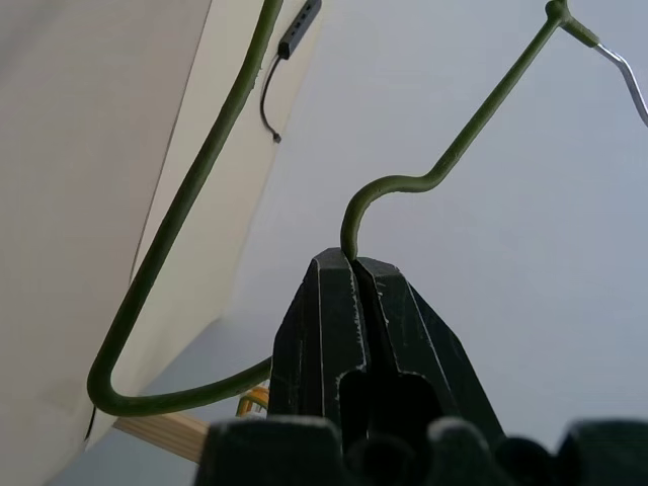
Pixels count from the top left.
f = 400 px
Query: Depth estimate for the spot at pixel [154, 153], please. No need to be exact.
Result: That's 0.27 metres.
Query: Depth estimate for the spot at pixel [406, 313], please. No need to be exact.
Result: That's 0.07 metres.
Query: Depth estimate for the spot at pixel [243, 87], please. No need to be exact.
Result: That's 0.10 metres.
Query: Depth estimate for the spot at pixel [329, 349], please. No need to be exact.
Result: That's 0.06 metres.
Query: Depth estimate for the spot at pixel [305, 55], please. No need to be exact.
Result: That's 0.58 metres.
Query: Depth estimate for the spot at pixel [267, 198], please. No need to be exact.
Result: That's 0.64 metres.
